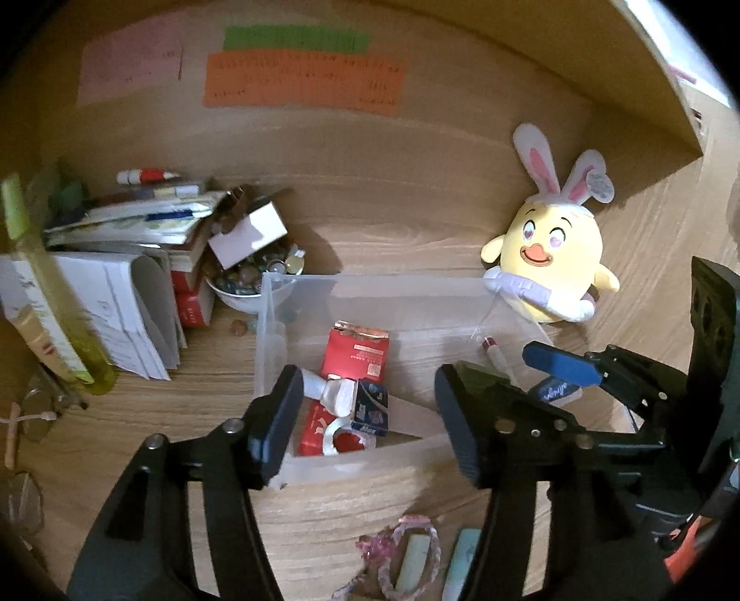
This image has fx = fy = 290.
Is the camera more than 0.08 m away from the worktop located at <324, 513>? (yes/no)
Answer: Yes.
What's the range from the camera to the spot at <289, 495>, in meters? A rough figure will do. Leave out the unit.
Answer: 0.17
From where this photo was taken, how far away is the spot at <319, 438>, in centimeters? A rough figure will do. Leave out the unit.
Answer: 20
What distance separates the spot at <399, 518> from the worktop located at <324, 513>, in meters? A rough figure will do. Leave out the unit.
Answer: 0.06
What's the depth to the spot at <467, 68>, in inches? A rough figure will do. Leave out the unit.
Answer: 9
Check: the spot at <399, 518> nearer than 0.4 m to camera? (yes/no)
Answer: Yes.
